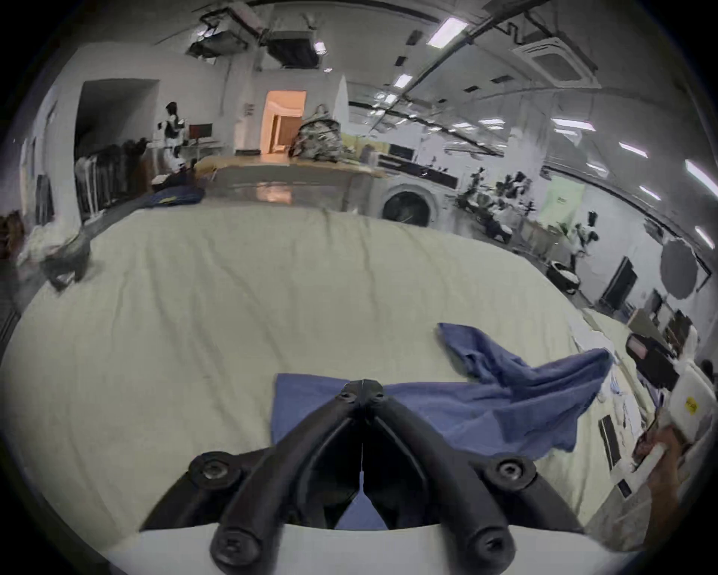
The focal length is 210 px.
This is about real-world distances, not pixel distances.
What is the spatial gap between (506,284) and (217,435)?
0.82 m

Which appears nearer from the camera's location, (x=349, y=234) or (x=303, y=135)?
(x=349, y=234)

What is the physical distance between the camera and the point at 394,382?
0.908 ft

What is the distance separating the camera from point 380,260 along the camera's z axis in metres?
0.54

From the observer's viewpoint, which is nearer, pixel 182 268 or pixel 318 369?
pixel 318 369

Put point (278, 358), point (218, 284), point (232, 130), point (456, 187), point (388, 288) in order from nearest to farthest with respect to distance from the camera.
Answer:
point (278, 358) → point (218, 284) → point (388, 288) → point (456, 187) → point (232, 130)

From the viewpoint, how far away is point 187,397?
0.577ft

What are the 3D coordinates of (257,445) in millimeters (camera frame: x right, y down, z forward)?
(-108, 167, 169)

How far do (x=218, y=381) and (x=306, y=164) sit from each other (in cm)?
88.1

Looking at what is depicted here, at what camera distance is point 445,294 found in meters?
0.48

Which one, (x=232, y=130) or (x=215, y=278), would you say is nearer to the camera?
(x=215, y=278)

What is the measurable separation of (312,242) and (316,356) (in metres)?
0.35

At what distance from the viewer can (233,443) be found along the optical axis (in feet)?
0.53

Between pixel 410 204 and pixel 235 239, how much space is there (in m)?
1.21

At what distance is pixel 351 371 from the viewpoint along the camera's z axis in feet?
0.91

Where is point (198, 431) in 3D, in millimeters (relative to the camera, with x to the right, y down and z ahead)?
(-176, 156, 153)

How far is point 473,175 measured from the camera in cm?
554.5

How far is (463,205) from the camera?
5867 mm

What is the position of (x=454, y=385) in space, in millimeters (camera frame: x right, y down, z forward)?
(144, 146, 279)

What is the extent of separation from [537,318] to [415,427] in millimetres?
675

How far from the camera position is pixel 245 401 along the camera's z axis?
20.3 cm

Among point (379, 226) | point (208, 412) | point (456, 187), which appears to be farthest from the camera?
point (456, 187)

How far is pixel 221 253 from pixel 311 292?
23.8 centimetres
